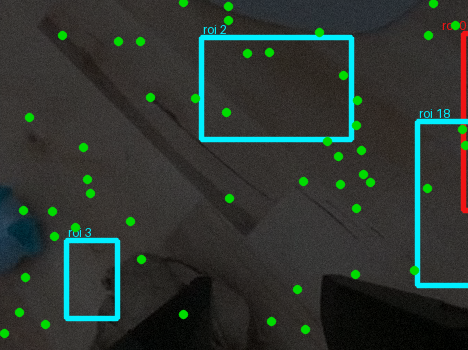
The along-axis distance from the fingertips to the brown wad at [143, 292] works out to 8.0 centimeters.
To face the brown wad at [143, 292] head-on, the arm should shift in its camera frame down.
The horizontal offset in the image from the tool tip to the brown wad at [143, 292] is 4.7 centimeters to the left.
